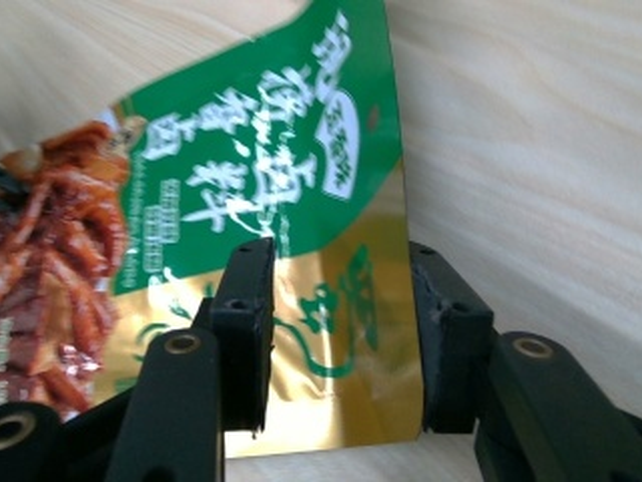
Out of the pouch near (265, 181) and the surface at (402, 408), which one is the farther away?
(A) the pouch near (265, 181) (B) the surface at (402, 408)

A

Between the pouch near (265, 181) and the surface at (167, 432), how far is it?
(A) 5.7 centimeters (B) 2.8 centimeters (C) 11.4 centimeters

C

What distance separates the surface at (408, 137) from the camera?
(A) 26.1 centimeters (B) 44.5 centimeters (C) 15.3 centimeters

C

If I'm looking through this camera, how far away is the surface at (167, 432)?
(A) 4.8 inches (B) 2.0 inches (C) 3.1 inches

B

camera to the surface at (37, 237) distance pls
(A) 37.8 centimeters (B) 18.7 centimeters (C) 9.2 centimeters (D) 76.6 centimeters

B

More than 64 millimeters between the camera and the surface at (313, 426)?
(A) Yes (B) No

A

